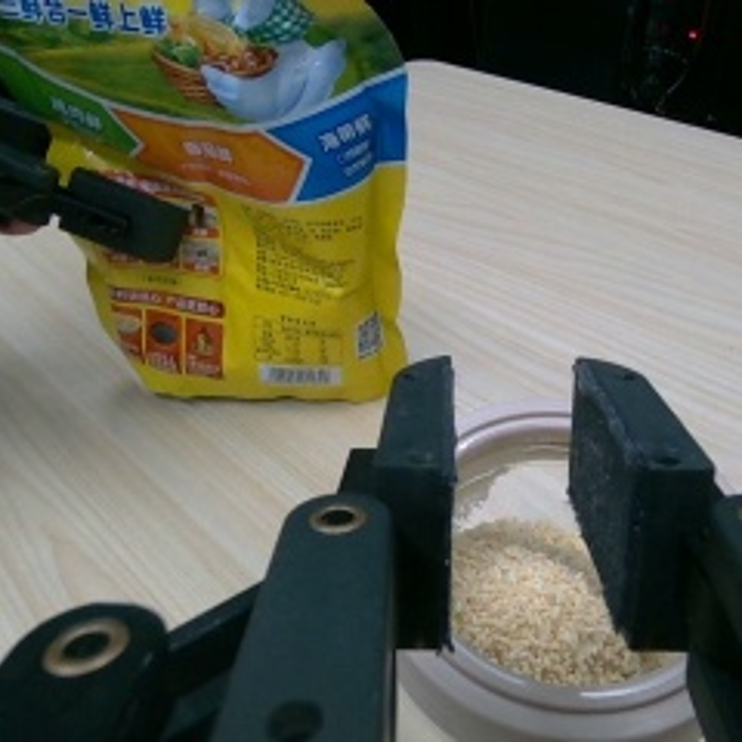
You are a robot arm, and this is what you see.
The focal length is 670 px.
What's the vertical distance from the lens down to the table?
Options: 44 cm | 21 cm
21 cm

